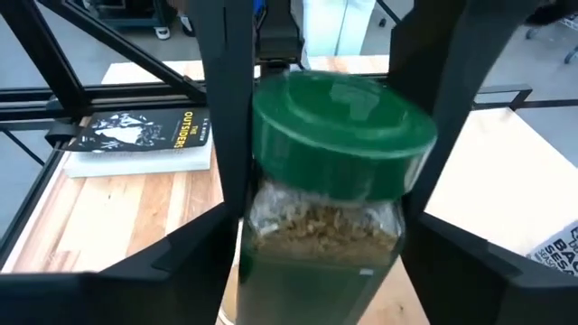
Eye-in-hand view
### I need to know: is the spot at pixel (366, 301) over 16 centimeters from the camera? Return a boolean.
False

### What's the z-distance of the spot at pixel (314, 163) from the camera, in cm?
5.9 centimeters

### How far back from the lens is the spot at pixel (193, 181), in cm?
44.8 centimeters

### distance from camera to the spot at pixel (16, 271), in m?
0.348 meters

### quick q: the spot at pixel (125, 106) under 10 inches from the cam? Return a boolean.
False

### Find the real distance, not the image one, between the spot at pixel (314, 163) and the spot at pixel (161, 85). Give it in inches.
23.7 inches

